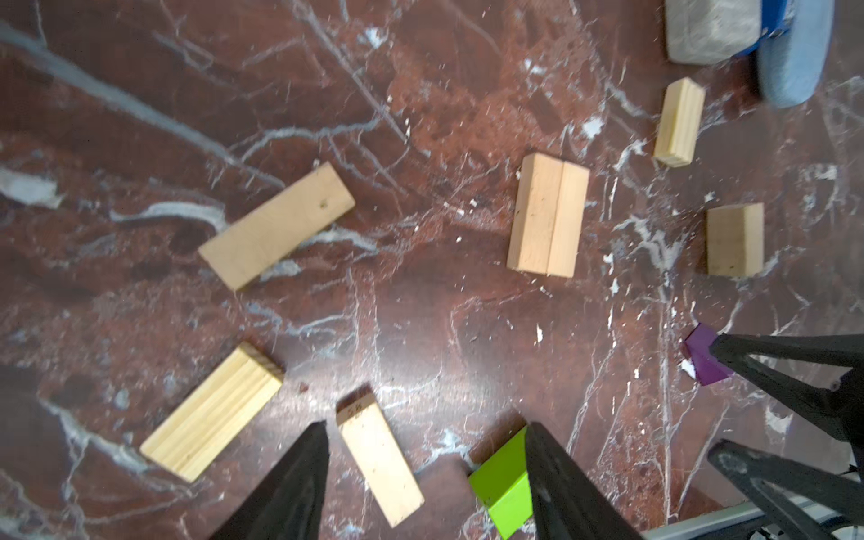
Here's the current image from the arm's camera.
- Once the image is turned upside down by a half-turn rotation, is the purple block at column 712, row 372 on the right or left of the pale wood block at column 361, row 422?
- Left
- If a robot asked for the rightmost of the lime-green block at column 499, row 480 and the pale wood block at column 361, row 422 picked the lime-green block at column 499, row 480, did it make a mistake?
- No
- From the camera's view, which way would the lime-green block at column 499, row 480 have to be slid to move it away from the gripper, right or left?
- Right
- Using clock directions with 12 straight ahead, is the purple block at column 712, row 372 nearer 3 o'clock or 9 o'clock for someone behind the camera facing the same way?
- 3 o'clock
- Which of the lime-green block at column 499, row 480 or the purple block at column 712, row 372 sits with a smaller gap to the image's lower border?
- The lime-green block
